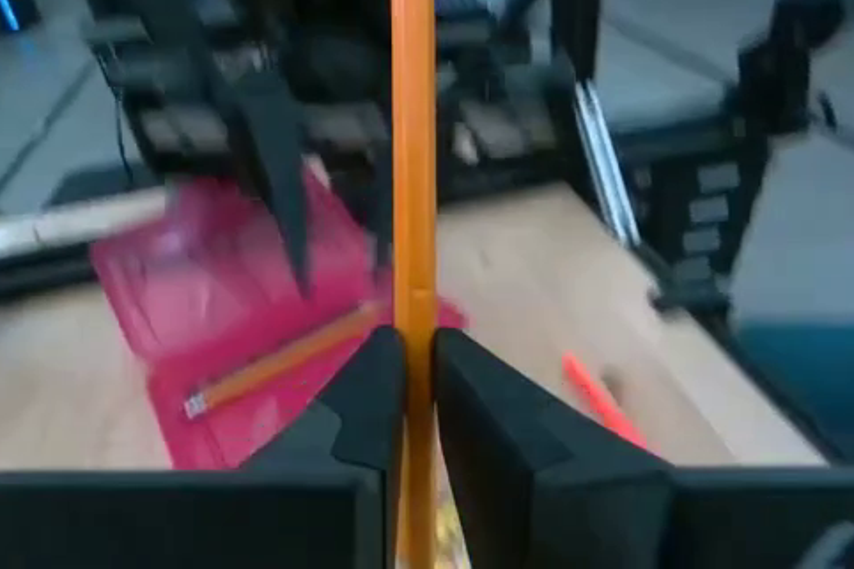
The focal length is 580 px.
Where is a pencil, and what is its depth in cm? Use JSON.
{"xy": [353, 323], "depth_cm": 46.8}
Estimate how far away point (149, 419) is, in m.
0.43
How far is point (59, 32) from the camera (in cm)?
522.1
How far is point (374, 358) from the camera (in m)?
0.09
